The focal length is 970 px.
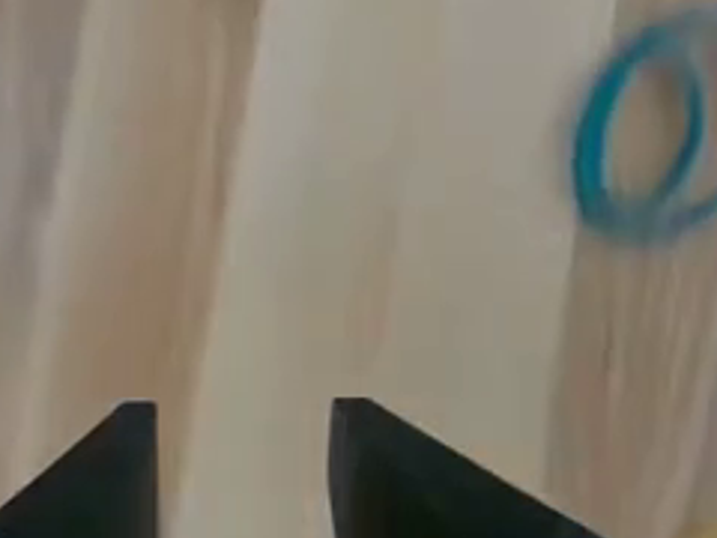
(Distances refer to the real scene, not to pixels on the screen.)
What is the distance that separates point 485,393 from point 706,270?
6.4cm

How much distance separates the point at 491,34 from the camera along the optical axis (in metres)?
0.253

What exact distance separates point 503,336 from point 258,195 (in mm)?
72

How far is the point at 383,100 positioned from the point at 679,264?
86mm

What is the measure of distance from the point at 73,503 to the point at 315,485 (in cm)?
17.9

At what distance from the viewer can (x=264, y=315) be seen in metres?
0.244

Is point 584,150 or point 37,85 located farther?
point 584,150

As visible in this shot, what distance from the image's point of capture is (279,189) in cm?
24.4

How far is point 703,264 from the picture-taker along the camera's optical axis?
0.874 feet

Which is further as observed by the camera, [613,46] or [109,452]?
[613,46]

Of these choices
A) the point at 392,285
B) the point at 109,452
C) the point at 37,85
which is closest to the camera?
the point at 109,452

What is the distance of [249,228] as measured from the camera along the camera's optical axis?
0.796ft

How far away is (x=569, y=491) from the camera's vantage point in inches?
10.32

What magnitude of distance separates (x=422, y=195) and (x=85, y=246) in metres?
0.086

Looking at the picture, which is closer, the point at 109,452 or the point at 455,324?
the point at 109,452

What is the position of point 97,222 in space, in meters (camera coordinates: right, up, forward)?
(-0.065, 0.012, 0.235)

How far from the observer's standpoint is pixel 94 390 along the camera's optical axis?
236 mm

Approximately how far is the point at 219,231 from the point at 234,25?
0.051 metres

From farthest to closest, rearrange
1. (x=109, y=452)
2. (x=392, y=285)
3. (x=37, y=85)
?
(x=392, y=285)
(x=37, y=85)
(x=109, y=452)

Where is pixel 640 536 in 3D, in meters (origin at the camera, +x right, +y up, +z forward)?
(0.071, -0.069, 0.266)

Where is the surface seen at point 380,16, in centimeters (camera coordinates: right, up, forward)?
(0.5, 6.3, 24.7)

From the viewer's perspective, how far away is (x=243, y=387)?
244 millimetres

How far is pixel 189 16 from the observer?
0.779 ft
